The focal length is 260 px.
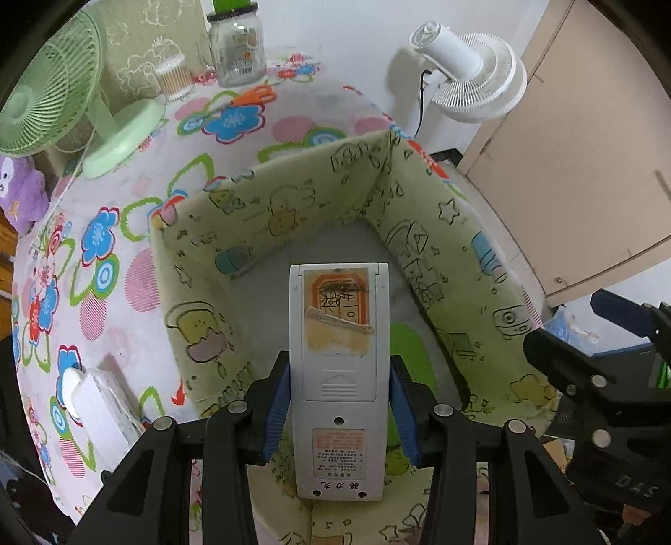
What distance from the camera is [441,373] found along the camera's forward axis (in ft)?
0.59

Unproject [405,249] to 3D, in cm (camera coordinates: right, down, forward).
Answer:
(4.5, -2.9, 16.7)

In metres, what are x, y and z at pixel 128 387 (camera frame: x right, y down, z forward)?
(-0.193, 0.087, 0.166)

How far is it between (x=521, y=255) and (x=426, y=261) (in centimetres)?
128.3

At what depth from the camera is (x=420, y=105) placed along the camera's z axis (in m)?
0.48

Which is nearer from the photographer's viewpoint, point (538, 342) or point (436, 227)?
point (538, 342)

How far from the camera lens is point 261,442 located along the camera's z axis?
6.3 cm

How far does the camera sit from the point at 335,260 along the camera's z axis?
0.20 meters

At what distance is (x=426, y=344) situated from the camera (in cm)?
18.6

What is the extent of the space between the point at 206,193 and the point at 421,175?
0.12 meters

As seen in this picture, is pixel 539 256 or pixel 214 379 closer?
pixel 214 379

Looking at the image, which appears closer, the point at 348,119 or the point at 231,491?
the point at 231,491

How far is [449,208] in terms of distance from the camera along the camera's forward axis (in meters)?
0.12

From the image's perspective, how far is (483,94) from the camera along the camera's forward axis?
36.2 cm

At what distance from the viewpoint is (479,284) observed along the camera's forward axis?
12.0 centimetres

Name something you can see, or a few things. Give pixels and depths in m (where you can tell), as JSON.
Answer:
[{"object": "pale green fabric storage box", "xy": [294, 201], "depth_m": 0.145}, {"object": "flowered tablecloth", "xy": [126, 218], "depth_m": 0.210}, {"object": "green desk fan", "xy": [55, 97]}, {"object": "cotton swab tub", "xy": [172, 78]}, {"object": "glass jar", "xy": [237, 48]}, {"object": "white power strip", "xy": [99, 411]}]

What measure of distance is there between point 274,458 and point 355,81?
0.75 m

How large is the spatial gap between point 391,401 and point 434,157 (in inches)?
52.59
